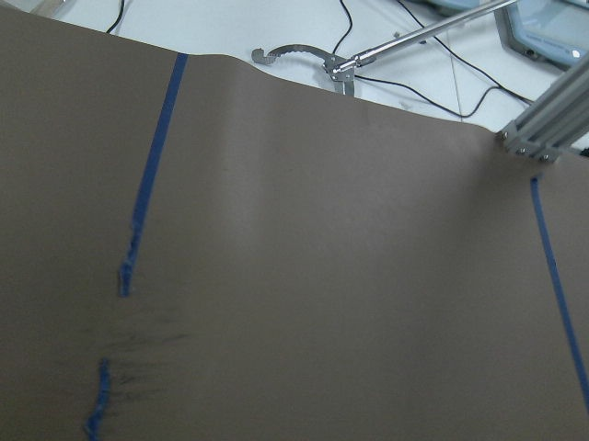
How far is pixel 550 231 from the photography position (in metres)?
0.455

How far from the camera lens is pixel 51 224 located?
0.323 metres

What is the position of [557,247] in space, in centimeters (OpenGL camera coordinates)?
(27.4, -2.6, -44.7)

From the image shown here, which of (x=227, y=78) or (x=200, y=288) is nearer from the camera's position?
(x=200, y=288)

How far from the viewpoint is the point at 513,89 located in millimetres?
739

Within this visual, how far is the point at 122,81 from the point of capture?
401mm

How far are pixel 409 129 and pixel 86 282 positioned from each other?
35.4 cm

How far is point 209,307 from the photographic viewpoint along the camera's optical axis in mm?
325

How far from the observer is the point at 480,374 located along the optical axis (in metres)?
0.356

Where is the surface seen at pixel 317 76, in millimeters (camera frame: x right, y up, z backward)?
(33, 213, -623)

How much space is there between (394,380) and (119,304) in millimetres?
216

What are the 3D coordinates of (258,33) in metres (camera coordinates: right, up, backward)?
(-0.055, 0.284, -0.640)

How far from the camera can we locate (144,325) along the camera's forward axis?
1.006 feet

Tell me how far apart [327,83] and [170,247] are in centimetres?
38.9

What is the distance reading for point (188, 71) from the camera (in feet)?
1.404

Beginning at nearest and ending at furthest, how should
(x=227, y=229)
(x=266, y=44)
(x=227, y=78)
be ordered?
(x=227, y=229)
(x=227, y=78)
(x=266, y=44)

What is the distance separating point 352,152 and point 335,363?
0.692 feet

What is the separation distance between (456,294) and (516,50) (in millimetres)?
629

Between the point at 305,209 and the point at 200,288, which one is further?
the point at 305,209

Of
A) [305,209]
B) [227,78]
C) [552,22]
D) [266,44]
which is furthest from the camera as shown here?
[552,22]

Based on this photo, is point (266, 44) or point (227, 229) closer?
point (227, 229)

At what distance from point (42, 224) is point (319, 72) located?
0.442m

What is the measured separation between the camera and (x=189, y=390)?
0.968ft
